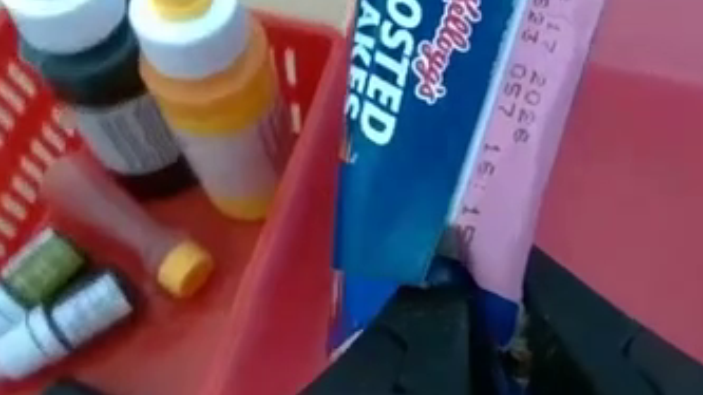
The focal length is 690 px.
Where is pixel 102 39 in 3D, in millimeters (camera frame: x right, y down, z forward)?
(-66, -42, 185)

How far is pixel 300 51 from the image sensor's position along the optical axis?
0.221m

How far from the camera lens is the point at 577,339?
0.071 meters

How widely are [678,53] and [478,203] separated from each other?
0.217 metres

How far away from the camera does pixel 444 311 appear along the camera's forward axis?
0.078 m

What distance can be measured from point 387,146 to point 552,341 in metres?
0.030

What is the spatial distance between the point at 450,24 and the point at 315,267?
0.135 m

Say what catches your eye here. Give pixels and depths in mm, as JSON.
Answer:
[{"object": "yellow squeeze bottle", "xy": [207, 74], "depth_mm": 173}, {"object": "blue cereal box", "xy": [425, 74], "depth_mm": 82}]

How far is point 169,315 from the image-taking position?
9.15 inches

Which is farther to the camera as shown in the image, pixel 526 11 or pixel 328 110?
pixel 328 110

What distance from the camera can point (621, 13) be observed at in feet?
0.828

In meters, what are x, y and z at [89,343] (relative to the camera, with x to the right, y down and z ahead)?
(-0.082, 0.046, 0.230)

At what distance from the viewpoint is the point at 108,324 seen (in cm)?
22.2

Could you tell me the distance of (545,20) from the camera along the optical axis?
0.256ft

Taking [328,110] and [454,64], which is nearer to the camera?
[454,64]

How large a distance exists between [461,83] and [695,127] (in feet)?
0.686

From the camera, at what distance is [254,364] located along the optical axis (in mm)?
177

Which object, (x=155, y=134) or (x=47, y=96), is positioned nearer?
(x=155, y=134)
